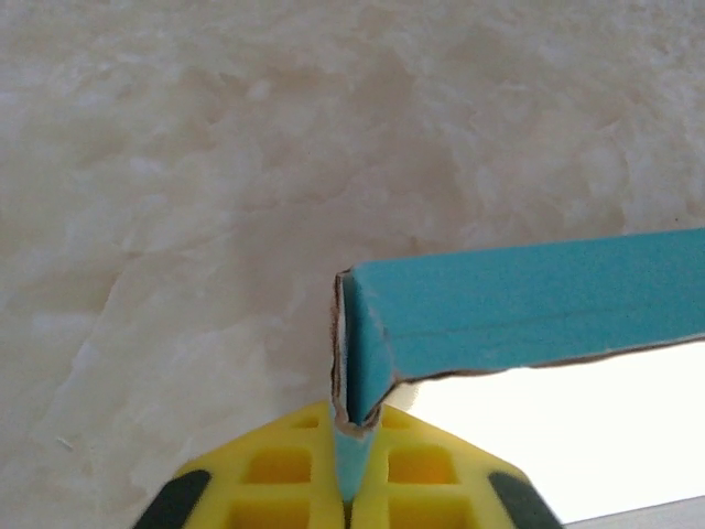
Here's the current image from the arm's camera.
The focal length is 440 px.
At what distance from the camera does the spot at pixel (210, 78) appear? Use centimeters. Number only.
Answer:
25.0
Which sits closer to the camera, the spot at pixel (452, 227) or the spot at pixel (659, 129), in this frame?
Answer:
spot at pixel (452, 227)
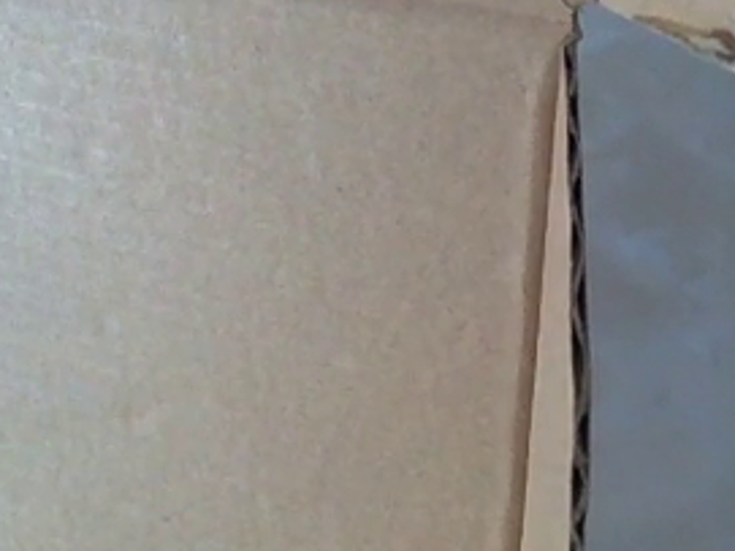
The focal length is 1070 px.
At what distance from the camera does the spot at pixel (665, 394) appear? Use centimeters. Number only.
Answer:
27.4
Which sits closer to the camera, the spot at pixel (660, 96) or the spot at pixel (619, 405), in this frame?
Answer:
spot at pixel (619, 405)
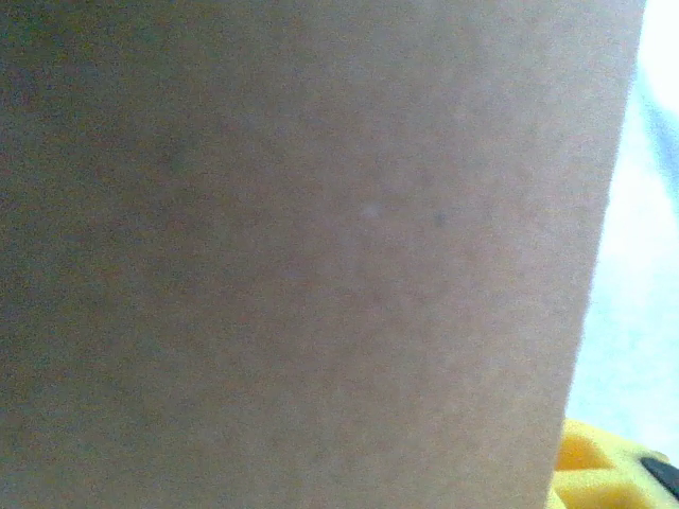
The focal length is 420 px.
At what distance from the camera does the spot at pixel (614, 380) appear? Use centimeters. Number only.
Answer:
39.3
Which sits closer to the camera, the spot at pixel (570, 461) or the spot at pixel (632, 405), in this frame?
Answer:
spot at pixel (570, 461)
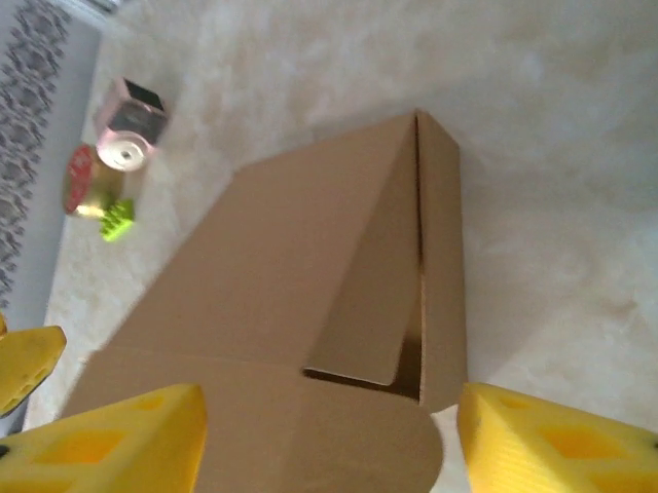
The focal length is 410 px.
At what distance from the camera does the spot at pixel (203, 231) appear? Use centimeters. Number only.
Answer:
24.5
Which sits closer to the camera, the spot at pixel (643, 318) or the spot at pixel (259, 48), in this frame?
Answer:
spot at pixel (643, 318)
